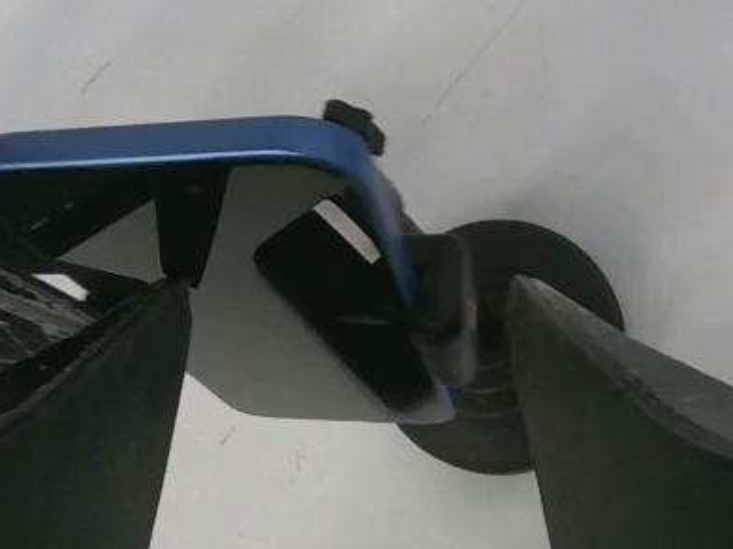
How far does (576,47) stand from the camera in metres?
0.368

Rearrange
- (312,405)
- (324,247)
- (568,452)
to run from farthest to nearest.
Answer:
(312,405), (324,247), (568,452)

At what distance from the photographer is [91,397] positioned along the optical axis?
9.4 cm

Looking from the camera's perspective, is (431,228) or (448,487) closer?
(448,487)

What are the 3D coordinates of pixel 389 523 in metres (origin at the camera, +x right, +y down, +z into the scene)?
(0.010, 0.110, 0.338)

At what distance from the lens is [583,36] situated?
369 millimetres

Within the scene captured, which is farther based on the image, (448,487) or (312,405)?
(448,487)

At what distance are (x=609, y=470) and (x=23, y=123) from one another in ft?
1.494

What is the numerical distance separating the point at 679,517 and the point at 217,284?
0.321ft

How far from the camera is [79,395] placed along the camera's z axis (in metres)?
0.090

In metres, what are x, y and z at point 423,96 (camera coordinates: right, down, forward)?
(0.030, -0.094, 0.384)

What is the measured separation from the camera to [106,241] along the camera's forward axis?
0.136 meters

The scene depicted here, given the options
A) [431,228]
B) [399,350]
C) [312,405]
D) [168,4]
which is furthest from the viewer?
[168,4]

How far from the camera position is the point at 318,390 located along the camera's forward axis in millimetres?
195

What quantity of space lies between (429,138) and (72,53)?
0.247 m

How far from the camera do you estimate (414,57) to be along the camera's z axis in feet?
1.285

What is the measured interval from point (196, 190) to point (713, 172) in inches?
11.40

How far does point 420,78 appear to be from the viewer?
388 millimetres

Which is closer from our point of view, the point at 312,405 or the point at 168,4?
the point at 312,405

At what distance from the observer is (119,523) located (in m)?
0.107

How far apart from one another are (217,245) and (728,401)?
8.5 cm

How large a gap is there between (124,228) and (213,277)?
0.021 m

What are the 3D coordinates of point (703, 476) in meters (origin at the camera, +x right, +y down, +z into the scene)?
(0.030, 0.018, 0.068)
